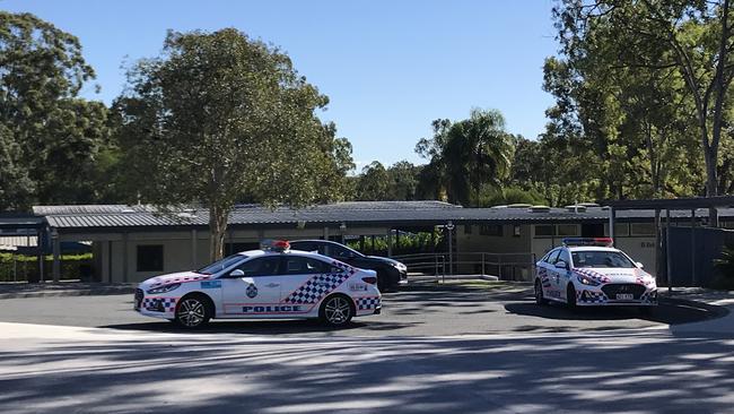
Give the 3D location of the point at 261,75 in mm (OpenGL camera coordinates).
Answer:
(-3063, 3817, -25859)

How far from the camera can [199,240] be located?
3578cm

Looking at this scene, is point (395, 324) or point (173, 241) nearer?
point (395, 324)

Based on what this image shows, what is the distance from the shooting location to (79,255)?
132ft

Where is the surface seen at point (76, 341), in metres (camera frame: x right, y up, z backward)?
(-4.30, -1.98, -13.19)

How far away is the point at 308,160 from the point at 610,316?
415 inches

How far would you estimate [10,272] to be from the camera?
35438mm

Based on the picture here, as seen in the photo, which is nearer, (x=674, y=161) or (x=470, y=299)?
(x=470, y=299)

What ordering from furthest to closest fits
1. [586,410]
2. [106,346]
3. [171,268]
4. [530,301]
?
[171,268] → [530,301] → [106,346] → [586,410]

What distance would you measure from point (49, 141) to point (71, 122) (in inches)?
70.4

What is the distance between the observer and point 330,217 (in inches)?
1383

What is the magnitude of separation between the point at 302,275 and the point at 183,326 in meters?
2.29

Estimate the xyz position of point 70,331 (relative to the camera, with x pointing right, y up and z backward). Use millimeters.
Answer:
(-5074, -2136, -15258)

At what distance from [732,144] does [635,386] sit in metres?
38.5

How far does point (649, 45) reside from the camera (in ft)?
91.5

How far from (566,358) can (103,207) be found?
121ft

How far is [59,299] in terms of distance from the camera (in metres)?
24.6

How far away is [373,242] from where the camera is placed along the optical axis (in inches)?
1711

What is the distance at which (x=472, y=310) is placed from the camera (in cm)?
2066

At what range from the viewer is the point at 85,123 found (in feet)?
182

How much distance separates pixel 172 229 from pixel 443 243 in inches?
621

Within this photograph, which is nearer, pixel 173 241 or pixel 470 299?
pixel 470 299

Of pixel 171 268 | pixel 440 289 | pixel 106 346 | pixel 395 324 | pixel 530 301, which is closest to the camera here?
pixel 106 346
